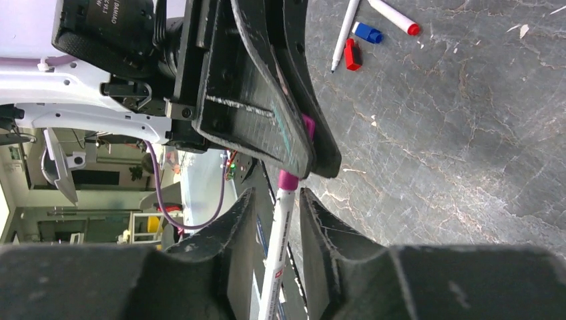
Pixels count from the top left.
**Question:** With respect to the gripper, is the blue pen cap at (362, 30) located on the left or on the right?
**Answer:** right

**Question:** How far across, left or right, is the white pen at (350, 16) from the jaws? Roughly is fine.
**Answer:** right: 8 cm

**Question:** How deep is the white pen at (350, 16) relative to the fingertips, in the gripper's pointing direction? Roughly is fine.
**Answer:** 24 cm

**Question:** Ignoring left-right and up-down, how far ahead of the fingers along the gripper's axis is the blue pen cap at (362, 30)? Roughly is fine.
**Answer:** 21 cm

